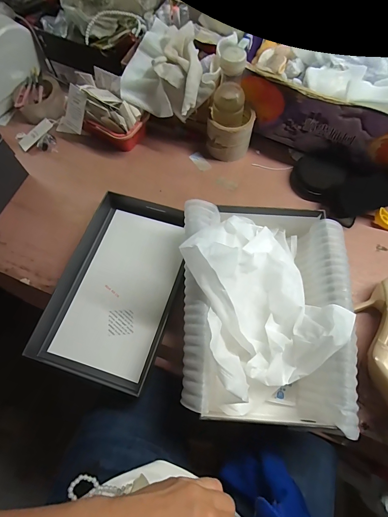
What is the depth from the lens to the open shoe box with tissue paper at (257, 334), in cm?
41.9
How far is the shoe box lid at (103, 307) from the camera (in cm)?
49.7
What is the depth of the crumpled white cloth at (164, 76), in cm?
53.9
